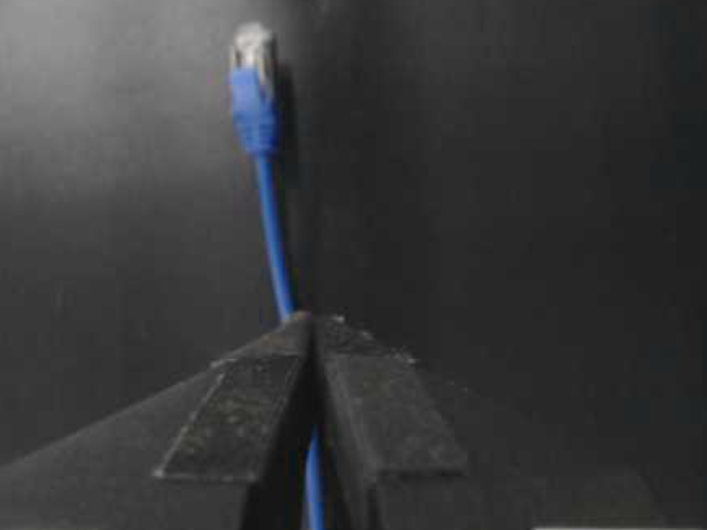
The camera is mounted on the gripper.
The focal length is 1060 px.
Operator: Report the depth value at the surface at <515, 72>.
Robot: Estimated at 306 millimetres.
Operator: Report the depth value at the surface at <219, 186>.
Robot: Estimated at 305 millimetres.
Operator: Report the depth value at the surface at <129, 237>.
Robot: Estimated at 304 millimetres.
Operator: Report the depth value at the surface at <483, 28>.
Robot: Estimated at 309 millimetres.
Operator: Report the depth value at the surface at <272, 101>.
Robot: Estimated at 296 millimetres.
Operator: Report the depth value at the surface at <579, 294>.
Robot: Estimated at 294 millimetres.
